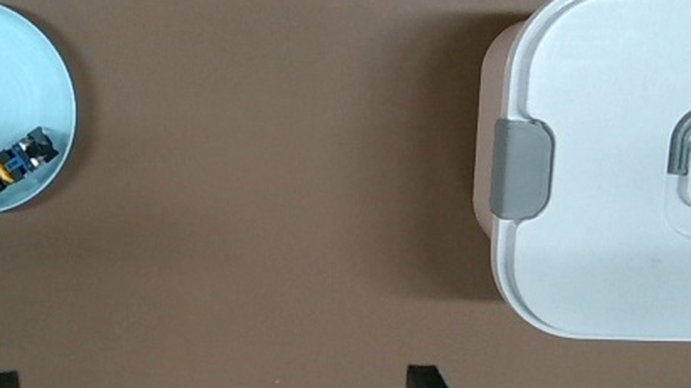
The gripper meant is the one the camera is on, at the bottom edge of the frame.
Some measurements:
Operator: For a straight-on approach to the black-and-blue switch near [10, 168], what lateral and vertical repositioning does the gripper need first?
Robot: 19.4 cm left / 0.1 cm up
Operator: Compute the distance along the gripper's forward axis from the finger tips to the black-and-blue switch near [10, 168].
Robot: 37.1 cm
